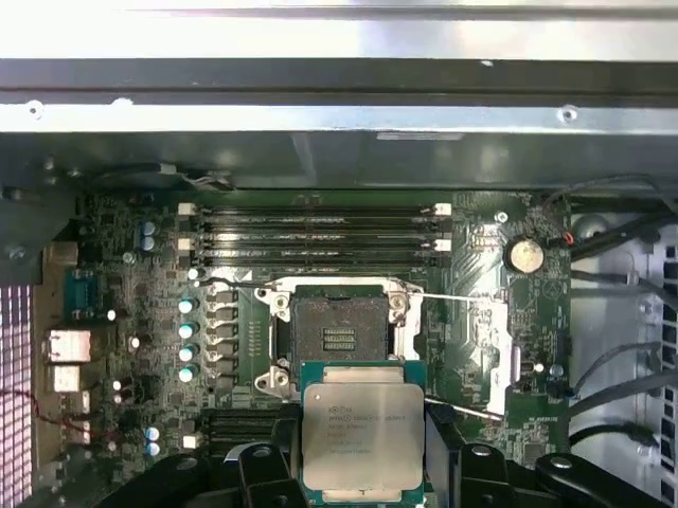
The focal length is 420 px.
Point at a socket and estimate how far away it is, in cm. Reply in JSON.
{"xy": [339, 329], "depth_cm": 25.6}
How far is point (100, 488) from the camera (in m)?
0.253
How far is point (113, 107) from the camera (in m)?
0.108
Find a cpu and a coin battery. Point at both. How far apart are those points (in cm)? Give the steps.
Cpu: pixel (362, 434), depth ≈ 14.8 cm
Coin battery: pixel (521, 255), depth ≈ 25.4 cm
Gap in the image plane ≈ 12.2 cm
Depth gap = 25.4 − 14.8 = 10.6 cm
Distance = √(gap in the image plane² + depth gap²) = √(12.2² + 10.6²) = 16.2 cm
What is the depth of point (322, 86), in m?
0.108
